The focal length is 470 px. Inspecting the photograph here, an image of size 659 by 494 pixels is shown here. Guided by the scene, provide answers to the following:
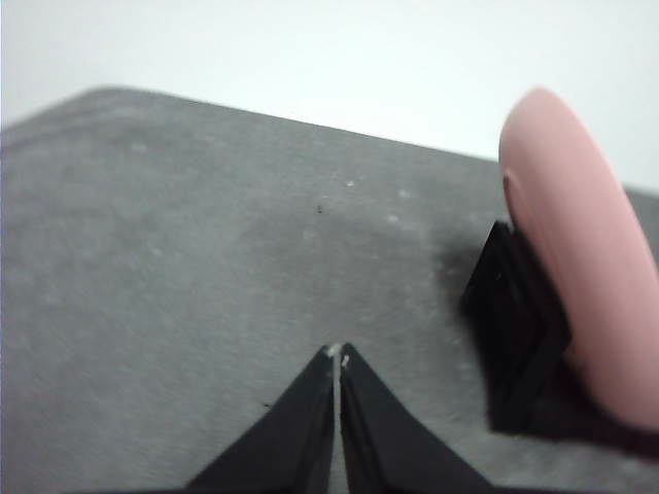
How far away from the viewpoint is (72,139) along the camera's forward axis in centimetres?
50.5

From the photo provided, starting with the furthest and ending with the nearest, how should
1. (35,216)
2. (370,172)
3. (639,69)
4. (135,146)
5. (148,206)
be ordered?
(639,69)
(370,172)
(135,146)
(148,206)
(35,216)

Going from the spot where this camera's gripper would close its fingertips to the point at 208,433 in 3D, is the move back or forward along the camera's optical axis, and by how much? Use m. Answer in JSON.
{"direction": "forward", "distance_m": 0.116}

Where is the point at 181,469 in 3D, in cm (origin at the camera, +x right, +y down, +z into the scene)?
(-7.3, 10.4, 22.0)

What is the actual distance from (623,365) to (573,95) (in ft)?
1.852

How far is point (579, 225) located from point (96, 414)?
9.73 inches

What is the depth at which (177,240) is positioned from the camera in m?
0.381

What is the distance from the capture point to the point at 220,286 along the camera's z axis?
34.0cm

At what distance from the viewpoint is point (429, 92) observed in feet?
2.213

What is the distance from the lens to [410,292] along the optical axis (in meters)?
0.381

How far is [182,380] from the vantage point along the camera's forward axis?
0.865 ft

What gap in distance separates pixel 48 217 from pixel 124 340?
158mm

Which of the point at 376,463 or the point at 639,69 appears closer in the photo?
the point at 376,463

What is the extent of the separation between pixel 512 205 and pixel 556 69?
1.527 feet

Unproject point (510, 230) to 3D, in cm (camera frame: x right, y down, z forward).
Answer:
(11.9, -1.2, 32.3)

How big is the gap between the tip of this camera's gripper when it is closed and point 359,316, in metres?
0.220

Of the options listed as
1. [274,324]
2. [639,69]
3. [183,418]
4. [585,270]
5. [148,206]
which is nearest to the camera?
[585,270]

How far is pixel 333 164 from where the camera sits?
591mm

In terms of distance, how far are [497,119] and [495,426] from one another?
526mm

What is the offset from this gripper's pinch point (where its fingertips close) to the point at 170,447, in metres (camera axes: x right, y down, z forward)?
(-0.082, 0.068, 0.105)

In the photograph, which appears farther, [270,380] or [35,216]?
[35,216]

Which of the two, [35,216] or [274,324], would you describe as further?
[35,216]

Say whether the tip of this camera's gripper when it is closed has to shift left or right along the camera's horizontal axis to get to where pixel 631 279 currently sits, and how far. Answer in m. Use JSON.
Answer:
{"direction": "right", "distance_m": 0.120}

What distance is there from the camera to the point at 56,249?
341 millimetres

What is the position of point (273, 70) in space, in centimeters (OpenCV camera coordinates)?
(-9.2, -25.5, 67.5)

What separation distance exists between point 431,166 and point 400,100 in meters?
0.113

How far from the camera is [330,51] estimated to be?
65.6cm
